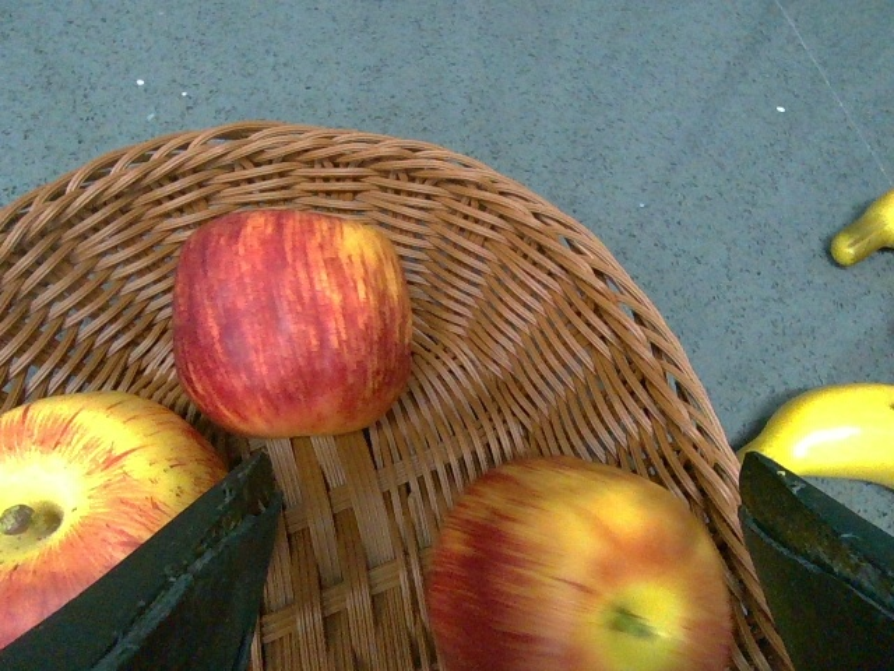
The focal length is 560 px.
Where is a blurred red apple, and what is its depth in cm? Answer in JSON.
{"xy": [579, 573], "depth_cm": 11.8}
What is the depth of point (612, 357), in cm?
17.9
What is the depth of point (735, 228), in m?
0.289
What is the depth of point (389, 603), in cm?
18.0
